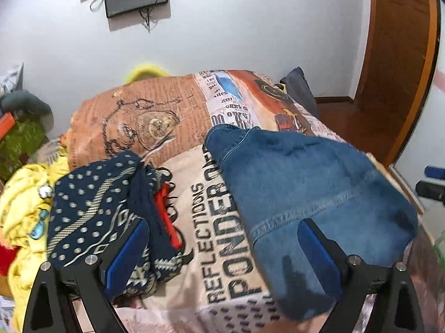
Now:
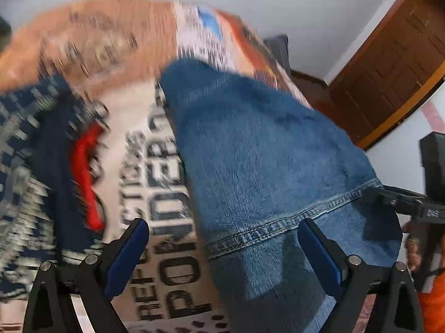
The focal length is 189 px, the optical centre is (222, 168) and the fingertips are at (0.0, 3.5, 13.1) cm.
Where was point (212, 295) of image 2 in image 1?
[261, 280]
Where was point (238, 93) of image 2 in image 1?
[257, 143]
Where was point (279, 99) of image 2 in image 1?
[287, 138]
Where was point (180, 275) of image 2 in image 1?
[238, 269]
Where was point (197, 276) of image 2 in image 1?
[251, 268]
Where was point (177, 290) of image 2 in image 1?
[236, 280]
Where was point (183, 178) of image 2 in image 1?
[234, 205]
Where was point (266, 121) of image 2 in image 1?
[278, 156]
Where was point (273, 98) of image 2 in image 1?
[281, 140]
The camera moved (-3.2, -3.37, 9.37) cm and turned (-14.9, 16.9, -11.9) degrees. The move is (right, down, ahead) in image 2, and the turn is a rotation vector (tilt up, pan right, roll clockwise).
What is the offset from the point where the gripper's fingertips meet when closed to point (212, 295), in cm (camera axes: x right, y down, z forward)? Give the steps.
Match in image 1: (261, 280)
Lens distortion: large, but it mostly cancels out here
Corrected for the turn = (261, 280) rotated by (14.9, -16.9, 11.9) degrees = (187, 221)
Disparity in y = 221 - 295 = -74 px
Pixels from centre = 221 - 168 = 53 px
Depth = (focal length * move down - pixels from centre * move ahead) / disparity = (189 * (-3.37) - 53 * 9.37) / (-74) = (-636.93 - 496.61) / (-74) = -1133.54 / (-74) = 15.3 cm
Right of the camera: about -1.0 cm
Down from the camera: about 12.4 cm
From the fingertips = (right, down, depth) - fingertips = (-1.0, 12.4, 15.3) - (0.0, 3.5, 13.1) = (-1.0, 8.9, 2.2) cm
Between the fingers? no
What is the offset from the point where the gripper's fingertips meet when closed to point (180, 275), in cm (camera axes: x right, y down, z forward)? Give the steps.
Match in image 1: (238, 269)
Lens distortion: large, but it mostly cancels out here
Corrected for the turn = (238, 269) rotated by (14.9, -16.9, 11.9) degrees = (168, 210)
Disparity in y = 210 - 275 = -65 px
Pixels from centre = 210 - 168 = 42 px
Depth = (focal length * move down - pixels from centre * move ahead) / disparity = (189 * (-3.37) - 42 * 9.37) / (-65) = (-636.93 - 393.54) / (-65) = -1030.47 / (-65) = 15.9 cm
Right of the camera: about -4.1 cm
Down from the camera: about 10.4 cm
From the fingertips = (right, down, depth) - fingertips = (-4.1, 10.4, 15.9) - (0.0, 3.5, 13.1) = (-4.1, 6.9, 2.8) cm
Between the fingers? no
